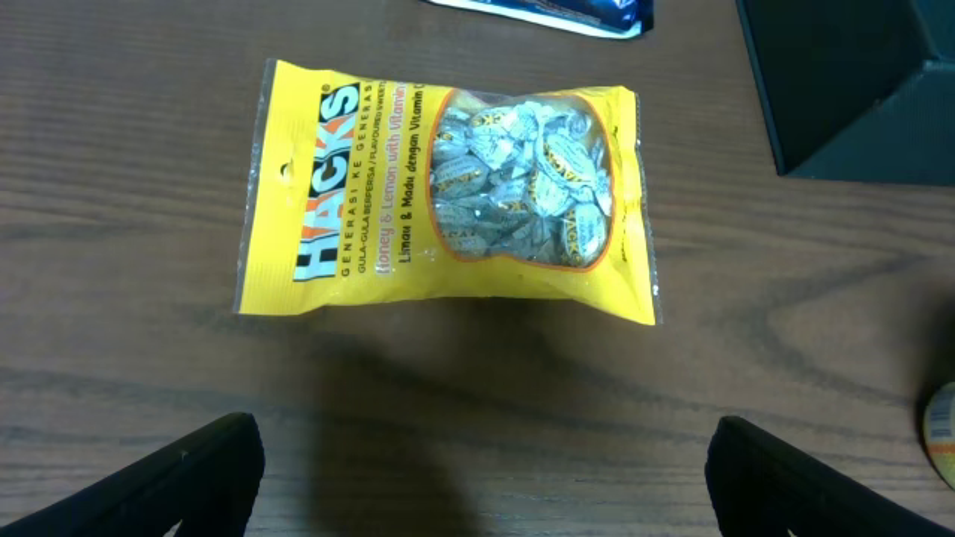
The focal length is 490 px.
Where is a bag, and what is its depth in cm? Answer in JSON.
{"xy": [436, 191], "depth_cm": 18.6}
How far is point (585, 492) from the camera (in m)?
0.185
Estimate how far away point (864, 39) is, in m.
0.196
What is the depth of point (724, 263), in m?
0.226
